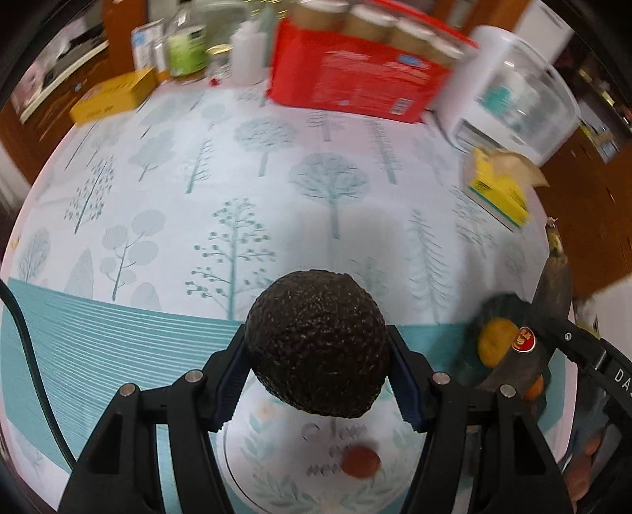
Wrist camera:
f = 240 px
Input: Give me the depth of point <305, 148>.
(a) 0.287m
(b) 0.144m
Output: (a) 0.287m
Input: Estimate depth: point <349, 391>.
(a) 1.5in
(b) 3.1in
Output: (b) 3.1in
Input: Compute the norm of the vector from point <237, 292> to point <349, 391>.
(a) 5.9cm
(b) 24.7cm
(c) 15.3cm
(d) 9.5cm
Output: (c) 15.3cm
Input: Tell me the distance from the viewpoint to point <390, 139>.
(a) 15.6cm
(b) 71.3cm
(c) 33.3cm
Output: (c) 33.3cm
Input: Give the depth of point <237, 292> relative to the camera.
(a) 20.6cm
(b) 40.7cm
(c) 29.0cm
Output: (a) 20.6cm
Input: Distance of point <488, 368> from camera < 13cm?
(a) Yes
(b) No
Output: (b) No
